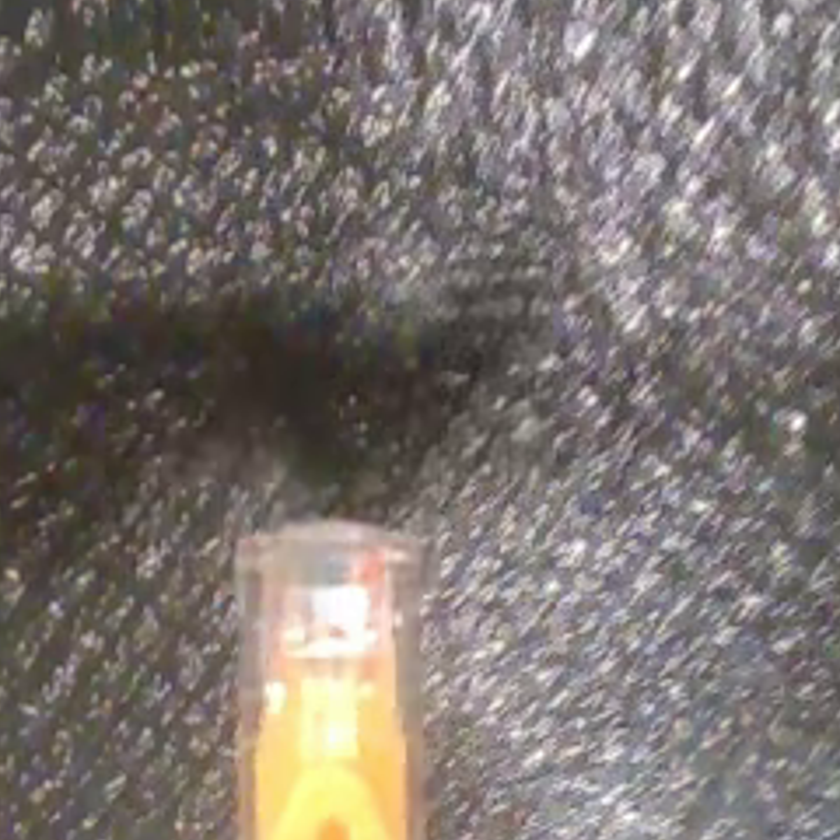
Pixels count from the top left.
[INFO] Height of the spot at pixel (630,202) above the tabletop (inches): 0
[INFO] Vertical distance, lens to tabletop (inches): 15
